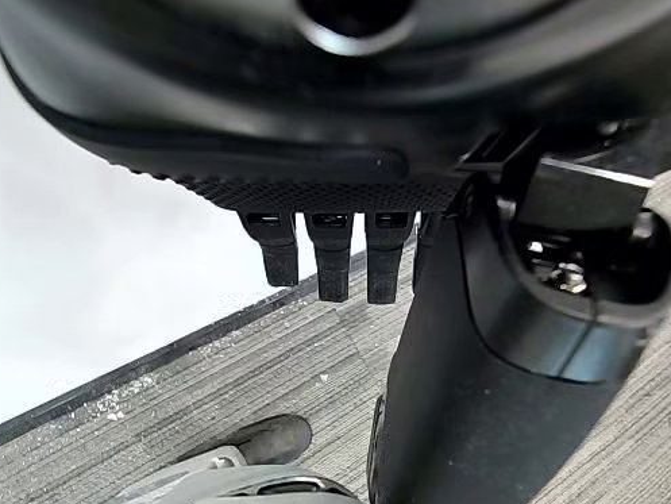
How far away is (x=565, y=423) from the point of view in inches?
2.47

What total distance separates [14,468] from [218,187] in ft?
1.994

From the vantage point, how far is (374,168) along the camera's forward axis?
0.066 metres

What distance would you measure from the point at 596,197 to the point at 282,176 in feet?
0.158

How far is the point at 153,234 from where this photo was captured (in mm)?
483

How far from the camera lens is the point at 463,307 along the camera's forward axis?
6.4cm

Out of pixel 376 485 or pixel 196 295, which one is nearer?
pixel 376 485

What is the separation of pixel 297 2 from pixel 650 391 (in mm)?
849

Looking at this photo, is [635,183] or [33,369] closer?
[635,183]

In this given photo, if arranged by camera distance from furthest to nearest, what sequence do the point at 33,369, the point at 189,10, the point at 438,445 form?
the point at 33,369, the point at 438,445, the point at 189,10

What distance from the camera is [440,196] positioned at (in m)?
0.079

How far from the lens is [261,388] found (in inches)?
21.71

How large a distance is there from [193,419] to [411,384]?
1.747ft

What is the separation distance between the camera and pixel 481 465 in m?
0.072

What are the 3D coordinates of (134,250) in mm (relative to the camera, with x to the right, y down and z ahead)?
(-225, 0, 481)

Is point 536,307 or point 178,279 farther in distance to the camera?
point 178,279

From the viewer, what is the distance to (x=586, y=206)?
0.193ft

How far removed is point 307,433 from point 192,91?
0.550 metres

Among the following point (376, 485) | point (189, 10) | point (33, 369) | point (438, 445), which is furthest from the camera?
point (33, 369)

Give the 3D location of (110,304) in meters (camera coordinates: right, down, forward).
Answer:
(-0.261, 0.063, 0.494)

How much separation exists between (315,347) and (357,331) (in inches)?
2.55

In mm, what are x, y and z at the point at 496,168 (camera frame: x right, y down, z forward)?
(25, -13, 64)

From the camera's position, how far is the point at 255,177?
7.1 centimetres
